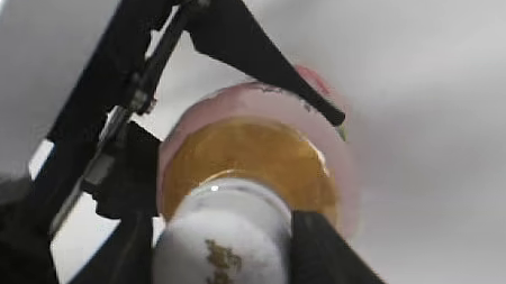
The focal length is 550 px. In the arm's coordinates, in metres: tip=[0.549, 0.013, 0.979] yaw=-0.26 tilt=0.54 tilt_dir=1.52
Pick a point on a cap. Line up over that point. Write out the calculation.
Cap: pixel (220, 260)
Where the gripper would land: (224, 254)
Error right in the picture ≈ 0.000 m
Error up in the picture ≈ 0.000 m
Picture right, in the arm's axes = (cos(yaw), sin(yaw)) = (cos(-0.26), sin(-0.26)) = (0.966, -0.257)
Picture up, in the arm's axes = (-sin(yaw), cos(yaw)) = (0.257, 0.966)
Move = error right * picture right + error up * picture up = 0.000 * (0.966, -0.257) + 0.000 * (0.257, 0.966) = (0.000, 0.000) m
Goal = tip + move = (0.549, 0.013) + (0.000, 0.000) = (0.549, 0.013) m
Length of the move = sqrt(0.000^2 + 0.000^2) = 0.000 m
Already lined up (within 0.02 m)? 0.000 < 0.02, so yes
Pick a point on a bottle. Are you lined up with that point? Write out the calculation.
Bottle: pixel (251, 156)
Where the gripper would land: (224, 254)
Error right in the picture ≈ 0.004 m
Error up in the picture ≈ 0.024 m
Picture right, in the arm's axes = (cos(yaw), sin(yaw)) = (cos(-0.26), sin(-0.26)) = (0.966, -0.257)
Picture up, in the arm's axes = (-sin(yaw), cos(yaw)) = (0.257, 0.966)
Move = error right * picture right + error up * picture up = 0.004 * (0.966, -0.257) + 0.024 * (0.257, 0.966) = (0.010, 0.022) m
Goal = tip + move = (0.549, 0.013) + (0.010, 0.022) = (0.559, 0.035) m
Length of the move = sqrt(0.010^2 + 0.022^2) = 0.024 m
Lined up (within 0.02 m)? 0.024 >= 0.02, so no
